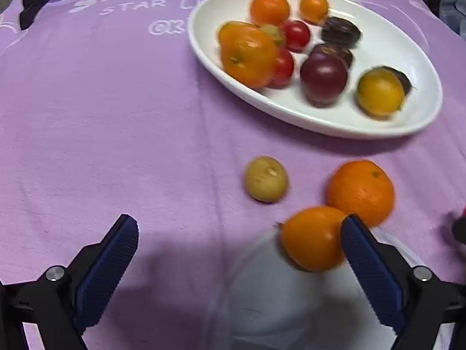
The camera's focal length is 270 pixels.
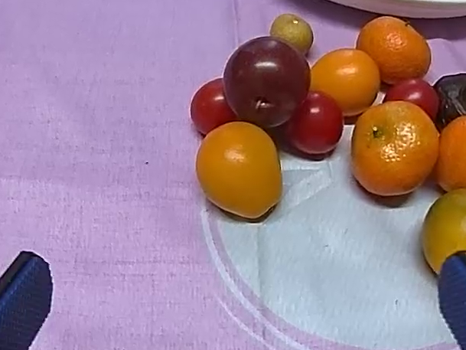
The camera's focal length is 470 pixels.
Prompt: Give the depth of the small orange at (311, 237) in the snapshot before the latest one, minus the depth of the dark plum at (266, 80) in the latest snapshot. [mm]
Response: -75 millimetres

